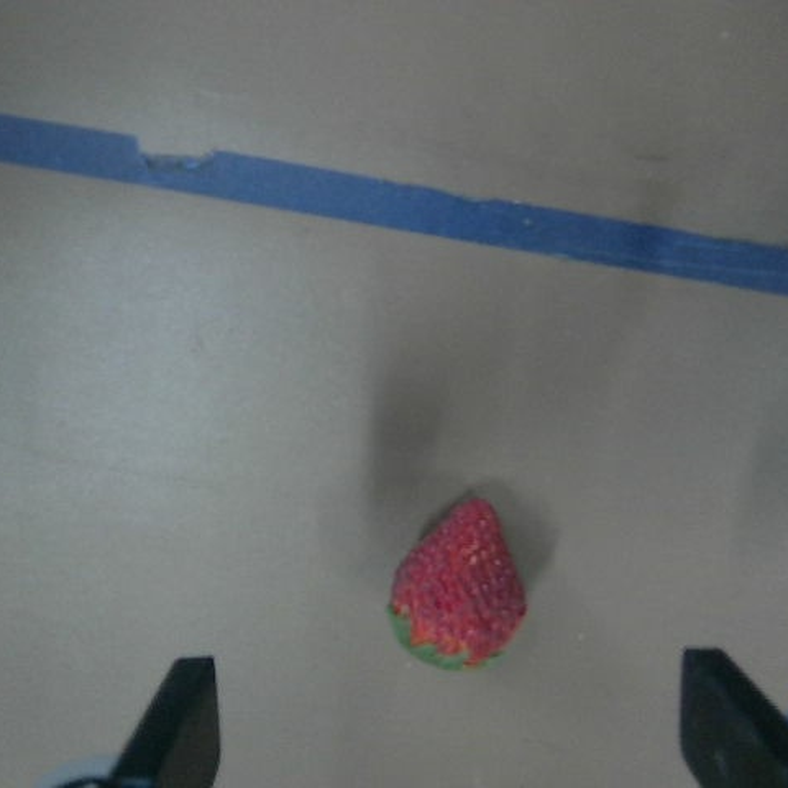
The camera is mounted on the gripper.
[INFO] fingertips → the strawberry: 0.016 m.
